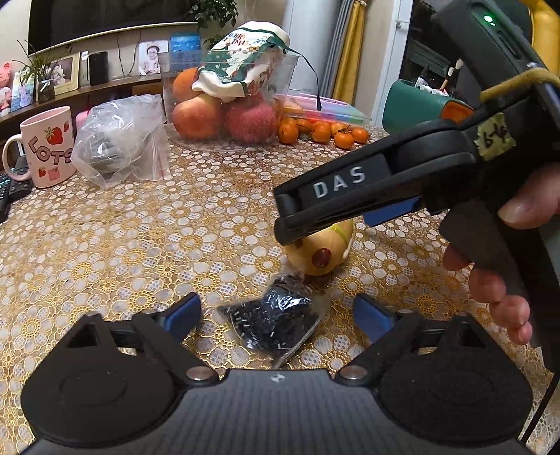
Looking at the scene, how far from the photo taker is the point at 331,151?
0.419 m

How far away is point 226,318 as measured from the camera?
160 mm

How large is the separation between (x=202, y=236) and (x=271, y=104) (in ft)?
0.895

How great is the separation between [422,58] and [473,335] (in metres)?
2.116

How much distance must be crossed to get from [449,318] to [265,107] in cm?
36.3

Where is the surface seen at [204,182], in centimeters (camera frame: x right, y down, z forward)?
(-8.4, -5.8, 29.2)

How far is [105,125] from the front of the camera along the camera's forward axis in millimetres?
237

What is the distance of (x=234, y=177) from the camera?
1.011 ft

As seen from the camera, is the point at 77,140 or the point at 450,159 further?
the point at 77,140

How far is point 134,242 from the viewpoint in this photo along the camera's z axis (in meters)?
0.203

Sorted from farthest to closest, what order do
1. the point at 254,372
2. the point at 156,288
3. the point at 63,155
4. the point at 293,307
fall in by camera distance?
the point at 63,155 > the point at 156,288 > the point at 293,307 > the point at 254,372

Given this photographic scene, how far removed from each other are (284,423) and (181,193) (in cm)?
26.1

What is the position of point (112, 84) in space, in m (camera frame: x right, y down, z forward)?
(-0.929, -0.835, 1.080)

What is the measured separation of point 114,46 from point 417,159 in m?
1.892

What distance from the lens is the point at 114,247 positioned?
0.194 metres

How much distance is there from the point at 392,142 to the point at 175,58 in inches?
14.39

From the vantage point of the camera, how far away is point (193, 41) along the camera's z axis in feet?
4.324

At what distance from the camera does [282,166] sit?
1.128ft

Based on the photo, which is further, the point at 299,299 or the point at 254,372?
the point at 299,299

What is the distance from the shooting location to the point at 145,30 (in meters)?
1.132

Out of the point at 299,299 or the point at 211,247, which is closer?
the point at 299,299

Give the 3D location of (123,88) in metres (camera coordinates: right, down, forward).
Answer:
(-0.851, -0.799, 1.097)

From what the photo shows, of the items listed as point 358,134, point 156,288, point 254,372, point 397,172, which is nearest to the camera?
point 254,372
